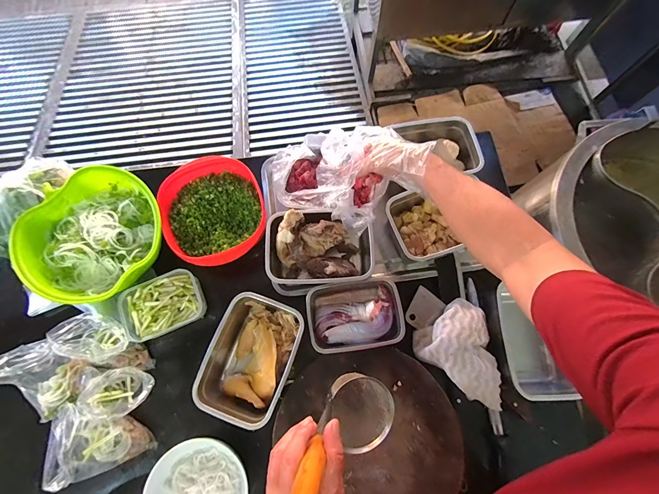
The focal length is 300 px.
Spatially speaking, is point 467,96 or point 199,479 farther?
point 467,96

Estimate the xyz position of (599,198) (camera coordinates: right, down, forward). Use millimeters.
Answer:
(577, -103, 651)

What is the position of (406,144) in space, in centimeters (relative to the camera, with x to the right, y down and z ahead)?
(12.6, -16.9, 50.1)

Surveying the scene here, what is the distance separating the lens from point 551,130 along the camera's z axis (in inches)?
59.01

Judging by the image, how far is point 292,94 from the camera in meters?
1.635

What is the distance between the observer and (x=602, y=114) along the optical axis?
4.849 feet

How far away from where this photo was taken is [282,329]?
0.608 meters

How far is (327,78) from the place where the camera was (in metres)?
1.641

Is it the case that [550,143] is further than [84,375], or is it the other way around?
[550,143]

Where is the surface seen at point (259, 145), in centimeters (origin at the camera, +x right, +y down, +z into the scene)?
(-35.3, -51.1, 152.9)

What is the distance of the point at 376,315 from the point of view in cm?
62.2

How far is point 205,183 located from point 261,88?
1214 millimetres

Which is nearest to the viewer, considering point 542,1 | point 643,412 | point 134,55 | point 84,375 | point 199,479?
point 643,412

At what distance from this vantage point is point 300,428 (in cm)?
32.8

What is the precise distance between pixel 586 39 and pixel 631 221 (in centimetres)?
141.0

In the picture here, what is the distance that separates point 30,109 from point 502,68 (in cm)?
238.4

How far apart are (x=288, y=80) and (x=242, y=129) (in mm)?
405

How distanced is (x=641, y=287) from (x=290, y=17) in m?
2.070

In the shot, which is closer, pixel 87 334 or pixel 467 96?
pixel 87 334

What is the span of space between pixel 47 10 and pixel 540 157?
9.290 ft

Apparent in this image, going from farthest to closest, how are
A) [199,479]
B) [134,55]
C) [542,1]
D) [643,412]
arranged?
[134,55], [542,1], [199,479], [643,412]

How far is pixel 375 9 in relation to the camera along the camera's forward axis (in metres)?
1.316

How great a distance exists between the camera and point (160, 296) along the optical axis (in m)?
0.610
